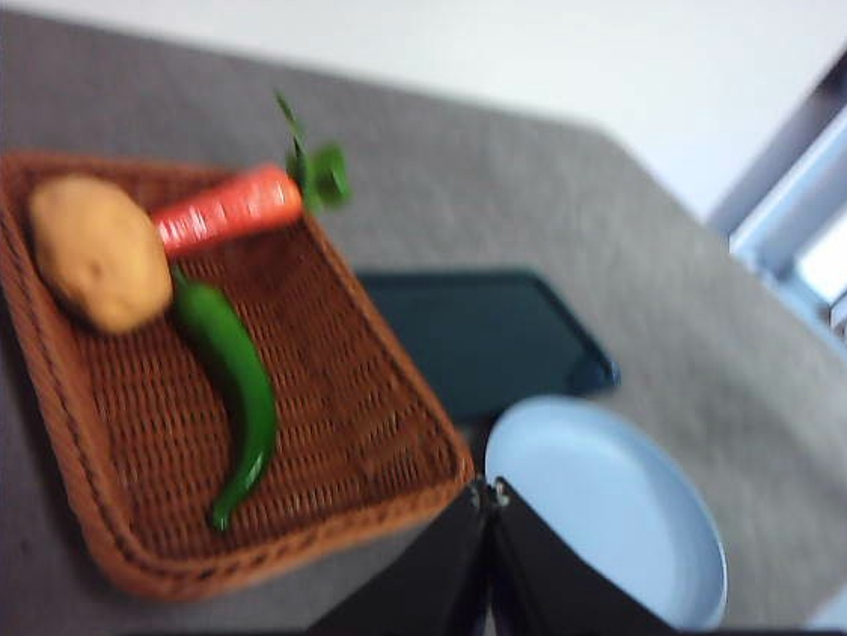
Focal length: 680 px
(1) Where should a robot be, right or left of the green pepper at 234,395, to push it away from the side edge of the picture it's nearest?
(A) left (B) right
Solution: (A)
(2) Which side of the potato at 95,250, right or left, should a spoon go if it must sit between the potato at 95,250 and the carrot at 226,208 in the picture?
(A) right (B) left
Solution: (A)
(3) If the green pepper at 234,395 slid into the potato at 95,250, which way would the potato at 95,250 get knocked from the camera's view, left or right?
(A) left (B) right
Solution: (A)
(4) If one arm comes in from the left edge of the photo and another from the right, which arm is farther from the carrot at 226,208, left or right?
(A) left (B) right
Solution: (B)
(5) If the photo were read like a map with north at the top, which of the potato at 95,250 or the green pepper at 234,395 would be further south?
(A) the green pepper (B) the potato
Solution: (A)
